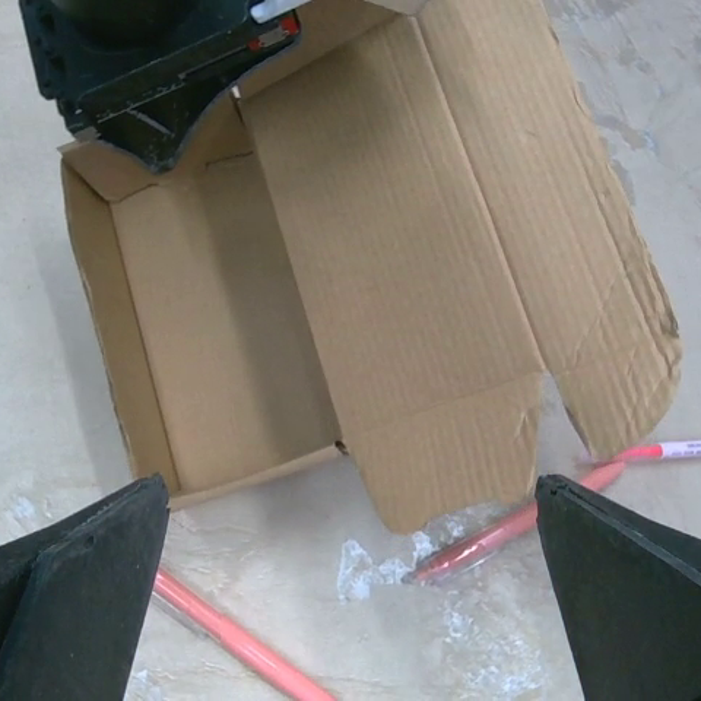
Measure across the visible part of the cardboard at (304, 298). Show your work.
Actual span ≈ 24.1 cm
Edge pixels: (110, 382), (609, 168)
Span in the image = sqrt((609 - 110)^2 + (382 - 168)^2) = 543 px
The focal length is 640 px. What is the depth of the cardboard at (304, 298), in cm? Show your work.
Distance = focal length * actual span / span in the image = 640 * 24.1 / 543 = 28.4 cm
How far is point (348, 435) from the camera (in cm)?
26.5
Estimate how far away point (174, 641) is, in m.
0.30
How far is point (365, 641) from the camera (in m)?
0.32
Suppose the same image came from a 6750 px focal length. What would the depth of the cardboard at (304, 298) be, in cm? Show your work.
Distance = focal length * actual span / span in the image = 6750 * 24.1 / 543 = 299.6 cm
